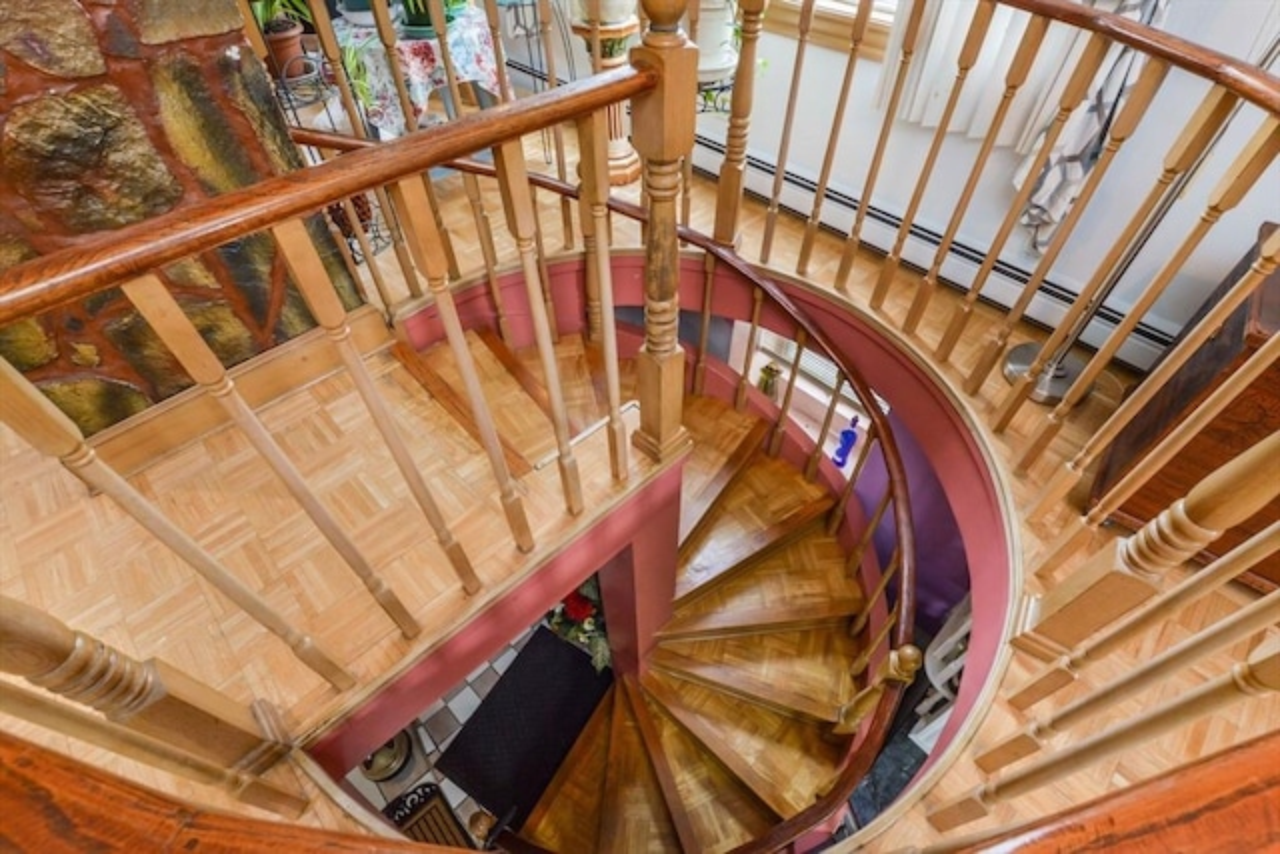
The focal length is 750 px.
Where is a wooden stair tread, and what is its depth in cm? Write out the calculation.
Position in the image: (753, 743)
Edges: (645, 677), (829, 785)
Apparent span = √((829 − 645)² + (785 − 677)²) = 213 px
Real span ≈ 77.6 cm
Distance from the camera = focal length × real span / apparent span = 750 × 77.6 / 213 = 273.2 cm
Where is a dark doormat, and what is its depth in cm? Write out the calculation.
Position in the image: (525, 727)
Edges: (477, 799), (579, 649)
Apparent span = √((579 − 477)² + (799 − 649)²) = 181 px
Real span ≈ 85.3 cm
Distance from the camera = focal length × real span / apparent span = 750 × 85.3 / 181 = 353.5 cm
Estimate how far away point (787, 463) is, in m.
2.978
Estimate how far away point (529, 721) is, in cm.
352.9
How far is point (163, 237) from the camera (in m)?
0.967
